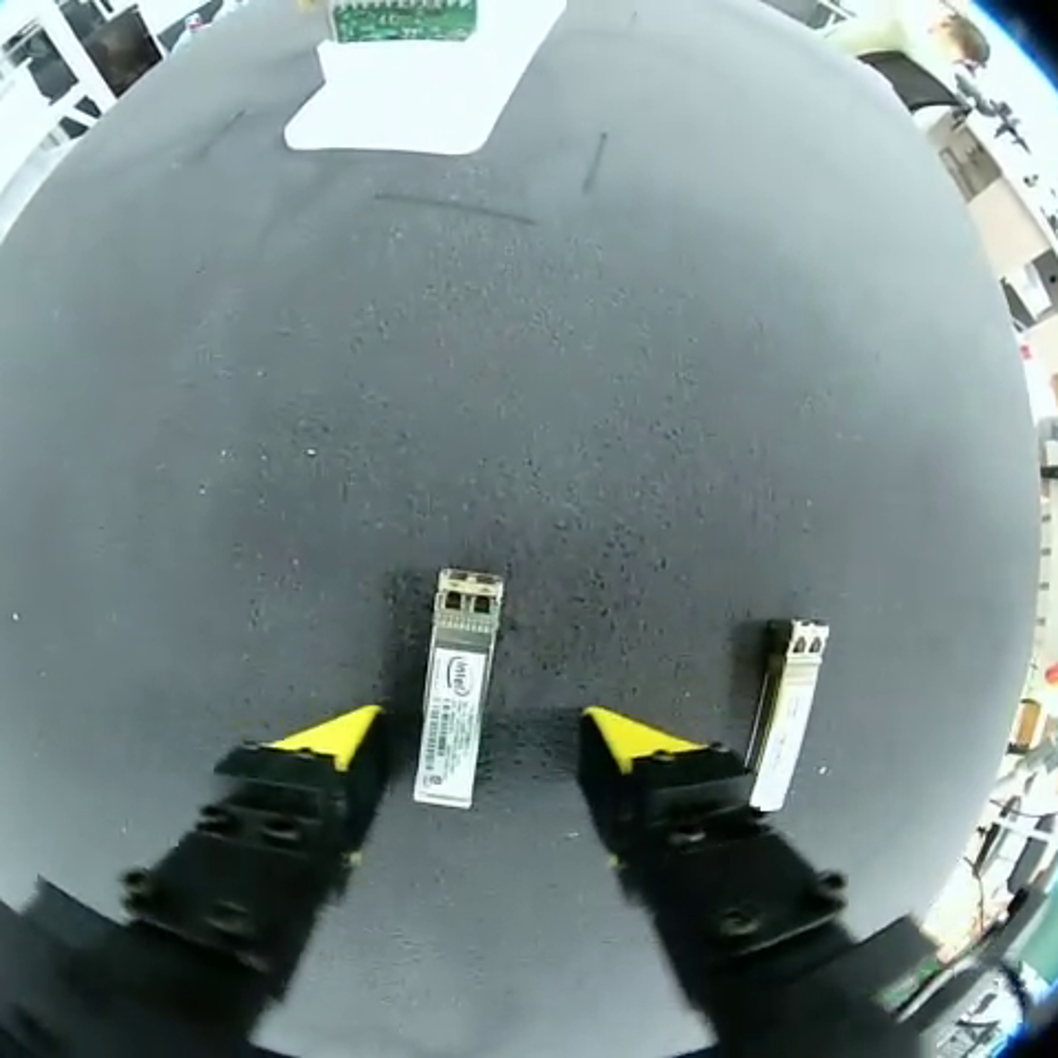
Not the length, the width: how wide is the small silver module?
13 millimetres
